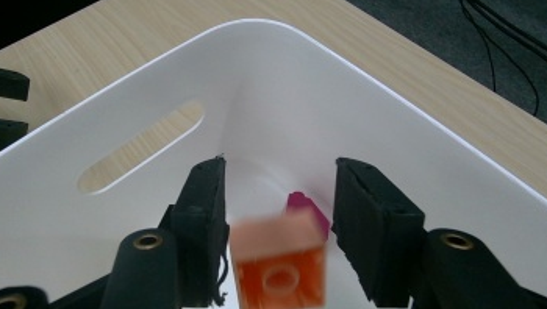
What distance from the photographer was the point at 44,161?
146 millimetres

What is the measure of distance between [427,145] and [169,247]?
12.7 cm

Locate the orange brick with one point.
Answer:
[280, 277]

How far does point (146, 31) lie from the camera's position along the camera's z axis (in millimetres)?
384

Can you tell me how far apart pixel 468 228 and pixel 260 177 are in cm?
15.5

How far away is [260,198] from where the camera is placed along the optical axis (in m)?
0.275

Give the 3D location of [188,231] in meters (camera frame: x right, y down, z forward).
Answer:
(-0.018, 0.016, 0.070)

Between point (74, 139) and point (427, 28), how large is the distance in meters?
1.464

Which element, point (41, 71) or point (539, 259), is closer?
point (539, 259)

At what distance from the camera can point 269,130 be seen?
0.236 m

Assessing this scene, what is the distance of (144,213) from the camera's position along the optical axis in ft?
0.752

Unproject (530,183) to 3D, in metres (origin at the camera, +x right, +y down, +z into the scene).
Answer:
(0.218, 0.025, 0.301)

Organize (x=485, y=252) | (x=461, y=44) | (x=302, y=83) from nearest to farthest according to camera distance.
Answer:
(x=485, y=252), (x=302, y=83), (x=461, y=44)

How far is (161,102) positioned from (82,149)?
0.046m

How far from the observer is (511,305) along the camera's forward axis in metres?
0.054

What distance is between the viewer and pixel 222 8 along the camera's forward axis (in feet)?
1.336

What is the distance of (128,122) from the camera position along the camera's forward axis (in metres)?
0.168
